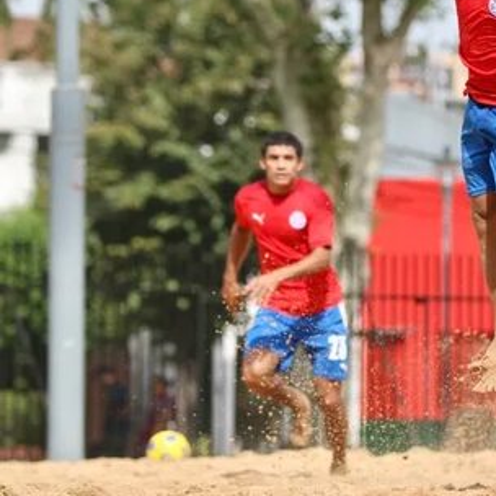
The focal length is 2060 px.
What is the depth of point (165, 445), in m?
15.375
